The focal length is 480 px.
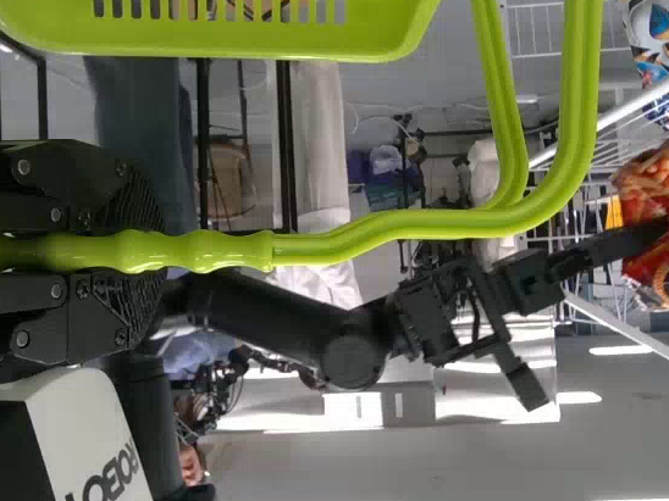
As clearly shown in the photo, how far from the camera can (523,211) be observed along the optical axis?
18.5cm

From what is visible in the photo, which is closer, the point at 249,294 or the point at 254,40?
the point at 254,40

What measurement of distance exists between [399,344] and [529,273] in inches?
5.71

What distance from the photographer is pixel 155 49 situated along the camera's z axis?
1.085 feet

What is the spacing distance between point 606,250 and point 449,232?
1.203 ft

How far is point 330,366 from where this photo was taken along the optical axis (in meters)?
0.48

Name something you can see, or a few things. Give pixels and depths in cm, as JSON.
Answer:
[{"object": "green basket", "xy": [221, 37], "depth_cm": 33.3}]

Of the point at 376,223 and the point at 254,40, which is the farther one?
the point at 254,40

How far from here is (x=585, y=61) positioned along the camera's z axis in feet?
0.57

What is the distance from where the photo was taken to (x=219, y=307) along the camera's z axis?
1.714 feet

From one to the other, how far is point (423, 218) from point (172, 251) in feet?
0.30

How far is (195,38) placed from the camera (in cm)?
33.2

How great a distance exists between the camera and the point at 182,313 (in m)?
0.53

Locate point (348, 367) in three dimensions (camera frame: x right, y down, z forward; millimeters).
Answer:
(14, 117, 479)

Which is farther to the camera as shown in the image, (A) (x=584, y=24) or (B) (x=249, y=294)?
(B) (x=249, y=294)

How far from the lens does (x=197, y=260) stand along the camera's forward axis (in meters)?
0.16

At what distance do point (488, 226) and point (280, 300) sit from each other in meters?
0.36

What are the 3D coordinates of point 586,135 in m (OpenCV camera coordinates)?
(0.092, -0.042, 0.175)
